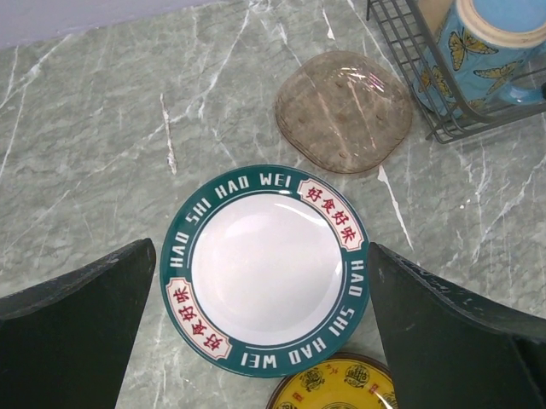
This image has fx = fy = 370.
Is a leftward sweep from the image centre the one that risks meeting the teal mug at (x=495, y=31)?
Answer: no
If a rail moved the gripper sideways until it reached the teal mug at (x=495, y=31), would it carry the gripper left or right in the camera image?
Answer: right
